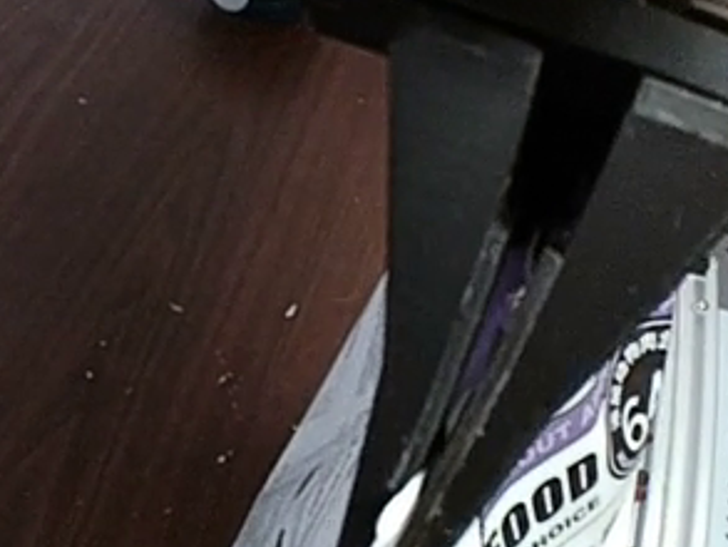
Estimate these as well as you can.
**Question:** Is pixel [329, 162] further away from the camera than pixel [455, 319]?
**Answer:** Yes

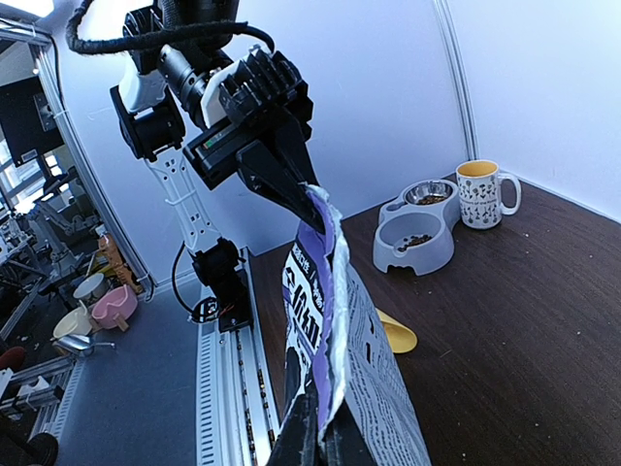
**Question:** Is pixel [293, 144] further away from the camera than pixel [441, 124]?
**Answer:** No

